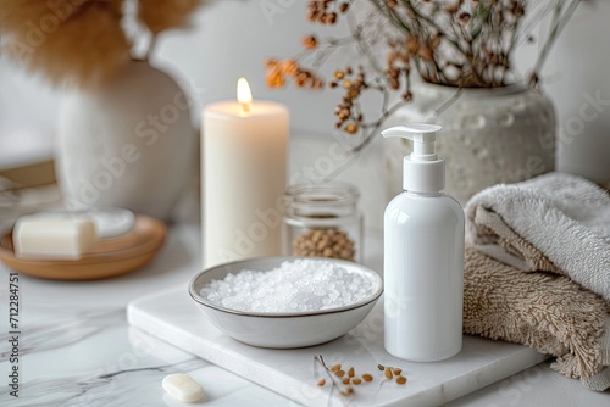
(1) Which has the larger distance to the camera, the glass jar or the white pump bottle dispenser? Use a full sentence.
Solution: Between the glass jar and the white pump bottle dispenser, the object deeper in the scene is the glass jar.
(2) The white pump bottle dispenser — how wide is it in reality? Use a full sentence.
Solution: A grasp on the white pump bottle dispenser requires a jaw opening of about 6 centimetres.
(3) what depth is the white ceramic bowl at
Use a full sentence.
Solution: The distance between the camera and the white ceramic bowl comes out to 115 centimetres.
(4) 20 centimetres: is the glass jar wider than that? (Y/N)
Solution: N
